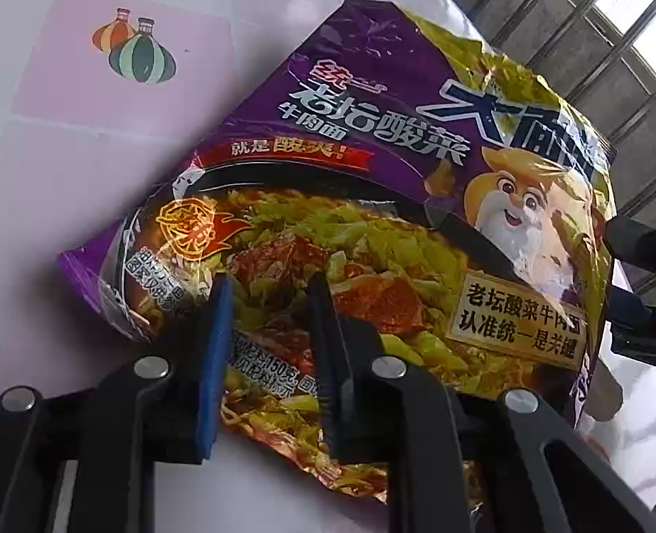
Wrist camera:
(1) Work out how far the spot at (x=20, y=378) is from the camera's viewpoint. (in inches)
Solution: 3.6
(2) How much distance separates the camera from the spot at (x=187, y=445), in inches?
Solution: 2.8
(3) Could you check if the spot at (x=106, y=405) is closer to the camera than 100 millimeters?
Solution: Yes.
